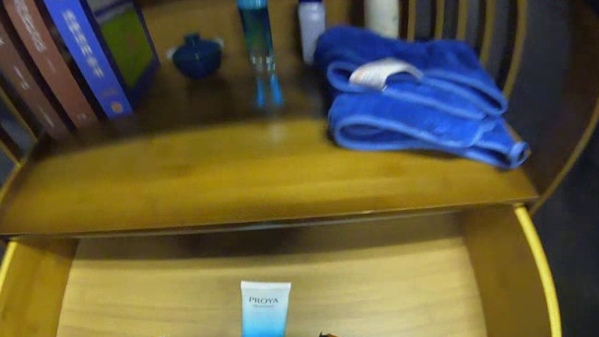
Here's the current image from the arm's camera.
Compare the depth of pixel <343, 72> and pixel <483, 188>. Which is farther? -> pixel <343, 72>
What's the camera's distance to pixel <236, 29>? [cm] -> 41.7
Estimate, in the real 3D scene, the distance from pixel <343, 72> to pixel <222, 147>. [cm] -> 13.0
